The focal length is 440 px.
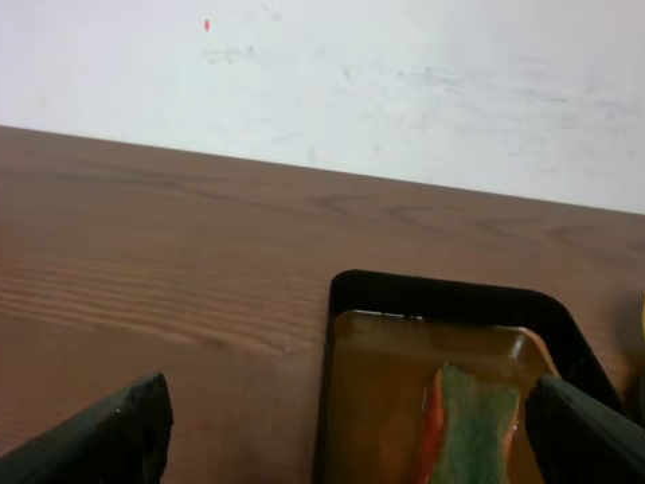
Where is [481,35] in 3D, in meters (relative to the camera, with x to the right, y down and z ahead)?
(0.188, -0.243, 0.501)

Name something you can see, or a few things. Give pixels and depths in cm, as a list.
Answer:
- sponge (475,424): 24.3 cm

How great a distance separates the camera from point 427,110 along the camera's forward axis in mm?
554

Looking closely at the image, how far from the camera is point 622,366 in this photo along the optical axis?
338mm

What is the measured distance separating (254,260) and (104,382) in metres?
0.167

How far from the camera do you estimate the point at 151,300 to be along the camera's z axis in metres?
0.355

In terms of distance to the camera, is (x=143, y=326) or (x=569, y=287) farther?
(x=569, y=287)

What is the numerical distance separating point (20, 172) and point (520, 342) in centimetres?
55.7

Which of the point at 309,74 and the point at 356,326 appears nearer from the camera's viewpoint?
the point at 356,326

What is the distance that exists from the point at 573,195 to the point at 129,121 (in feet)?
2.042

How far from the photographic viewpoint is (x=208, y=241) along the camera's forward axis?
0.435 meters

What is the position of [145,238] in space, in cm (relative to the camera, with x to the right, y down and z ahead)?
(-16.7, -0.3, 42.7)

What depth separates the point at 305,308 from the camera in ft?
1.193

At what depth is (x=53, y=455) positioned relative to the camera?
6.3 centimetres

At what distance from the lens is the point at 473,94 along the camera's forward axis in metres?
0.537

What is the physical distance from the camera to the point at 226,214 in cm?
48.2

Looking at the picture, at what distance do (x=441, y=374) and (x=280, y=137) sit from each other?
16.22 inches

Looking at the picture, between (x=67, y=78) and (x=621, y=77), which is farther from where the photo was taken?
(x=67, y=78)
